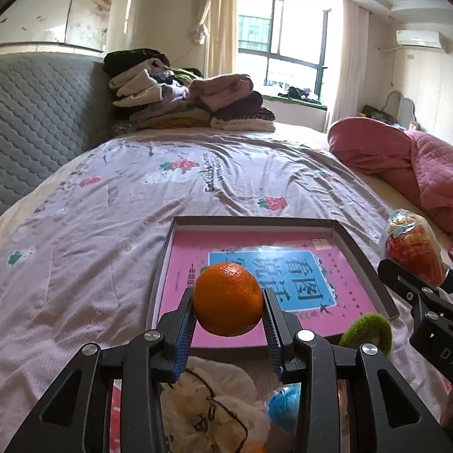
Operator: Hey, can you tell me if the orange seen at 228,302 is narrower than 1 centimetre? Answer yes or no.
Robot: No
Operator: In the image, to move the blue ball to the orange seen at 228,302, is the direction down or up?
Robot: Up
